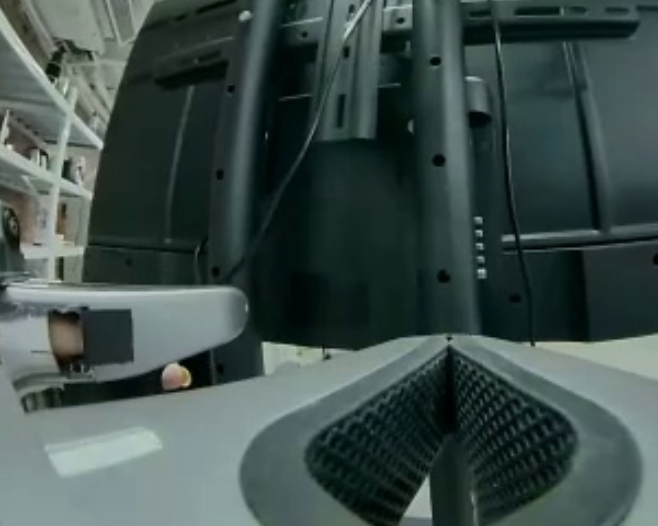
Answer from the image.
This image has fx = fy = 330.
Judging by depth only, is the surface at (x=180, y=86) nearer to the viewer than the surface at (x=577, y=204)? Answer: no
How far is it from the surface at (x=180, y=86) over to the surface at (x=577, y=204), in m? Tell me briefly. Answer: 0.564 m
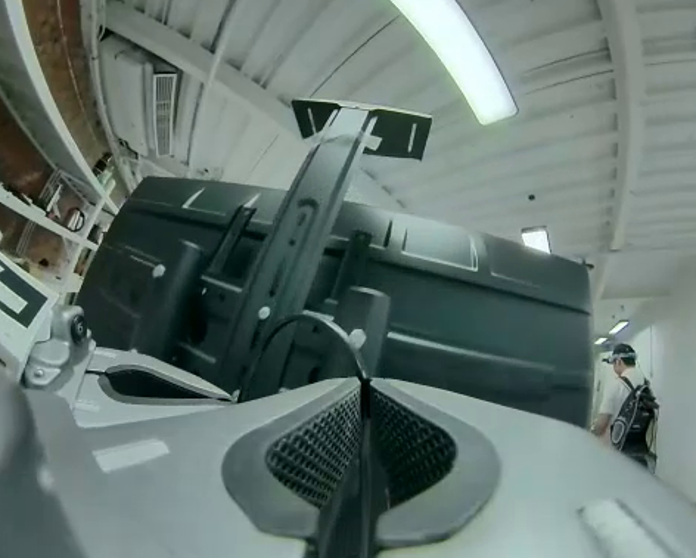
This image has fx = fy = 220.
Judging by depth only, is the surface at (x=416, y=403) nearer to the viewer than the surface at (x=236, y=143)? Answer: yes
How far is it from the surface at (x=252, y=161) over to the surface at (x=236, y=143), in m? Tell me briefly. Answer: 0.249 m
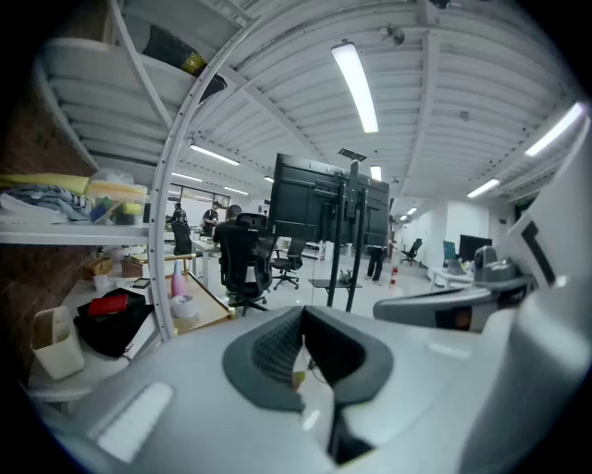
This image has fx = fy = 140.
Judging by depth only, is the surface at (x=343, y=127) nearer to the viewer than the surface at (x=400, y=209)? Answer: yes
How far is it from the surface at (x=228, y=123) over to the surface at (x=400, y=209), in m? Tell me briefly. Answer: 5.220 m
